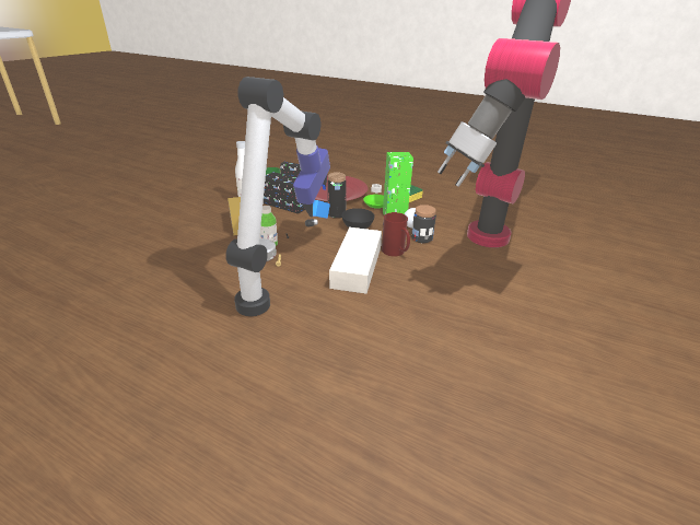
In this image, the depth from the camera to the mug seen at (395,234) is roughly 1.2 m.
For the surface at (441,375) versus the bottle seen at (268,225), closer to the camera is the surface at (441,375).
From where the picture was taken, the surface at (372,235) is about 1.3 m away.
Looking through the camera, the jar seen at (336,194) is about 1.4 m away.
